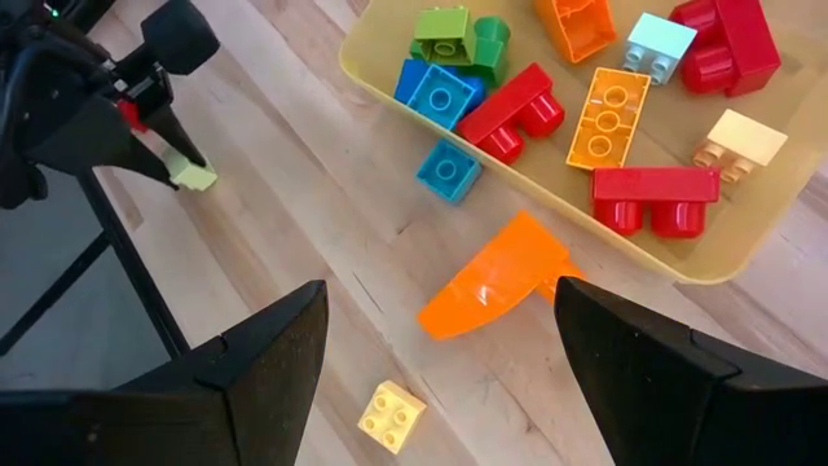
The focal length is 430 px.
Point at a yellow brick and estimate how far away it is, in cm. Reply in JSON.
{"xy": [390, 420], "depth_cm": 27.3}
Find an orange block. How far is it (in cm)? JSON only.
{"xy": [522, 263], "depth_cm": 25.2}
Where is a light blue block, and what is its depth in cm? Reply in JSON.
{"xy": [660, 40], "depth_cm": 24.2}
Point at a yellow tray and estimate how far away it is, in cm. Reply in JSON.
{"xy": [705, 259], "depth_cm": 24.2}
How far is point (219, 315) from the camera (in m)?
0.349
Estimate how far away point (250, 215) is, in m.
0.356
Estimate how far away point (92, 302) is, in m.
1.490
